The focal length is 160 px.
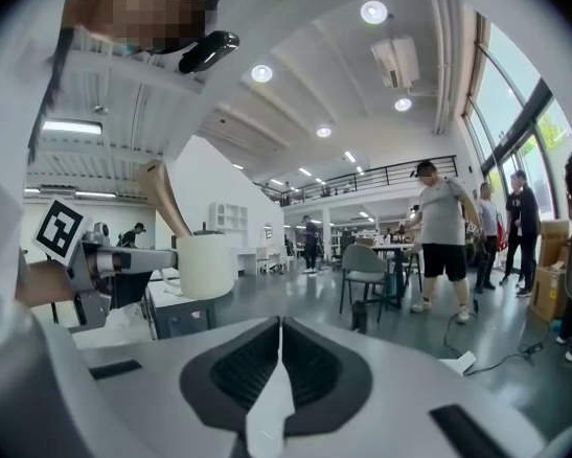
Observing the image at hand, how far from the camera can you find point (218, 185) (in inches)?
149.77

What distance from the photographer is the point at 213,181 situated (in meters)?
3.712

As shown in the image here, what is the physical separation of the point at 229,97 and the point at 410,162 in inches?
285.01

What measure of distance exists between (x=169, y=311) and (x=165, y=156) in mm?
2896

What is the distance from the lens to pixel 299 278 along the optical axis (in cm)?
368.5

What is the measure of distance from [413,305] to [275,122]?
7847 millimetres

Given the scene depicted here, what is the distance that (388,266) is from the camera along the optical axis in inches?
56.91

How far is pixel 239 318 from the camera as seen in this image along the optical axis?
5.306 feet

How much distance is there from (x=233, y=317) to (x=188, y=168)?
328.2 centimetres

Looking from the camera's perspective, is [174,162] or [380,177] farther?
[380,177]

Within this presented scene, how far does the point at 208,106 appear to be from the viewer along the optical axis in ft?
4.707

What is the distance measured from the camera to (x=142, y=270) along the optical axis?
160mm

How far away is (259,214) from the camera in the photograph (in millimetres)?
4876

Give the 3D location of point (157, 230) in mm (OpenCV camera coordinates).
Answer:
(-2144, 1, 2196)

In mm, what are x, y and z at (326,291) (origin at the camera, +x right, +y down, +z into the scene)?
(719, 1088, 2592)

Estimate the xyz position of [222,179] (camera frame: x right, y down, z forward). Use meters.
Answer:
(-1.675, -1.324, 3.909)

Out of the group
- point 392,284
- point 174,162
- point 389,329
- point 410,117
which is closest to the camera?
point 389,329

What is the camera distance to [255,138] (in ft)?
22.946

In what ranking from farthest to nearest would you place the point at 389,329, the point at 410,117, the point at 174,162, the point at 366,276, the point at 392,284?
1. the point at 410,117
2. the point at 174,162
3. the point at 392,284
4. the point at 366,276
5. the point at 389,329

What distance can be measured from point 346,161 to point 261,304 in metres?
8.283

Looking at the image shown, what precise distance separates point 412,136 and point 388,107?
1.509 metres

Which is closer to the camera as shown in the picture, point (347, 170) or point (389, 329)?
point (389, 329)

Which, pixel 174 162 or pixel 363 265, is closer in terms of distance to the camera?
pixel 363 265
